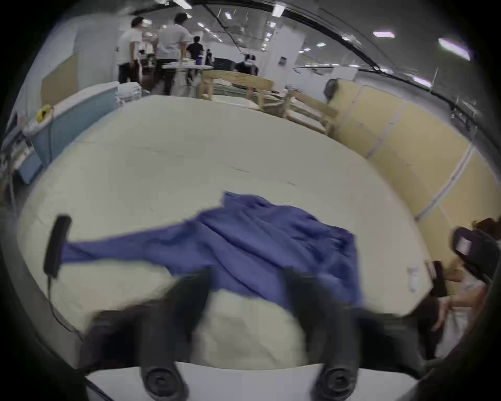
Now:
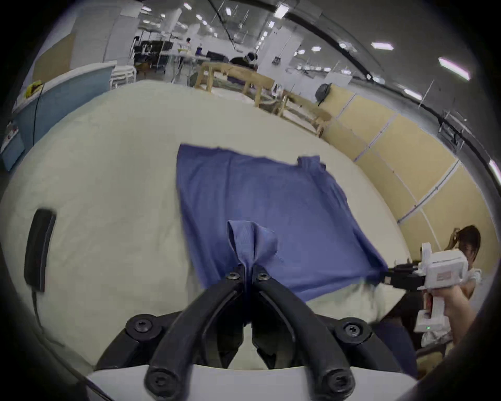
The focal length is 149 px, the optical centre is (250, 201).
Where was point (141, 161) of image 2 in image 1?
[142, 173]
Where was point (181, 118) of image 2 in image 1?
[180, 130]
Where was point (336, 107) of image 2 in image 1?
[345, 102]
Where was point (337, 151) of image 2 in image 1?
[347, 148]
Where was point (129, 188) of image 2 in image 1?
[131, 197]
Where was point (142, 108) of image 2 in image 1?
[146, 124]
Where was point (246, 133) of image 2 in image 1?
[243, 138]
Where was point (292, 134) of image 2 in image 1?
[295, 134]
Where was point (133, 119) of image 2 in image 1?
[137, 135]
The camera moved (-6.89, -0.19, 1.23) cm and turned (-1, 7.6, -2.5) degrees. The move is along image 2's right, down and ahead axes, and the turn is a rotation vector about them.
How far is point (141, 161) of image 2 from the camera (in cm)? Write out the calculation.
Same point in image 1: (142, 173)
Lens distortion: too large to triangulate
Depth ≈ 23.9 cm
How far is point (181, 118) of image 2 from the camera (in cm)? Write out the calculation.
Same point in image 1: (180, 130)
Lens distortion: too large to triangulate
Depth ≈ 39.6 cm
